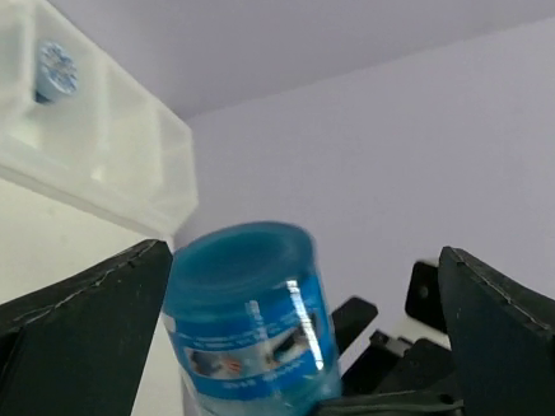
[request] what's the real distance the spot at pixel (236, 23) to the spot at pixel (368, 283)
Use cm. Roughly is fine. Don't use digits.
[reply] forty-six centimetres
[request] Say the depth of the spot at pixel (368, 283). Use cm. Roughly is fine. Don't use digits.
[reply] eighty centimetres
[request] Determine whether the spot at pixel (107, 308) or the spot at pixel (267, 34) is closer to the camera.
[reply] the spot at pixel (107, 308)
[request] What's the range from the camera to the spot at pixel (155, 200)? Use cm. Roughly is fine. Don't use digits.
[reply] eighty-three centimetres
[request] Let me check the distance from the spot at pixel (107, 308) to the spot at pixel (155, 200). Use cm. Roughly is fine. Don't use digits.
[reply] seventy-three centimetres
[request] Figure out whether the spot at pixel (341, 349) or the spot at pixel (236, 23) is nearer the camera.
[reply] the spot at pixel (341, 349)
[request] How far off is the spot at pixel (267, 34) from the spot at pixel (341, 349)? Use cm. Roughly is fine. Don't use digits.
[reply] sixty-one centimetres
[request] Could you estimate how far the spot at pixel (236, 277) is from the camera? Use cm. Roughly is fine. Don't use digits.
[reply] nineteen centimetres
